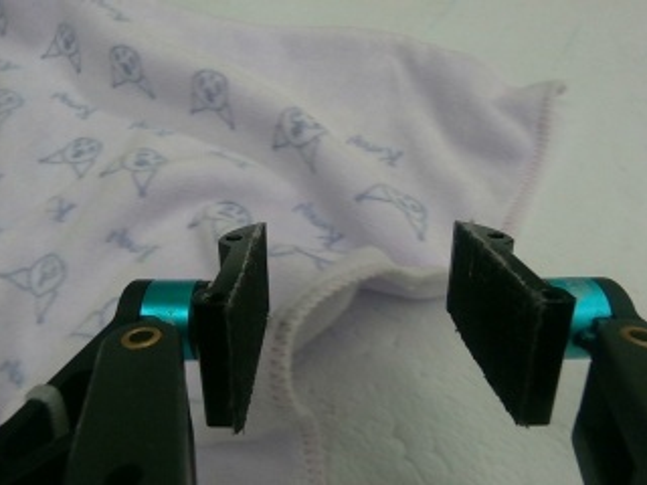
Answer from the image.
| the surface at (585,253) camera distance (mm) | 160 |
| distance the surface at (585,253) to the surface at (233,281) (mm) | 138 |
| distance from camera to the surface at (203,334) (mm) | 72 |
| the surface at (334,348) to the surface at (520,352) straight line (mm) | 81 |
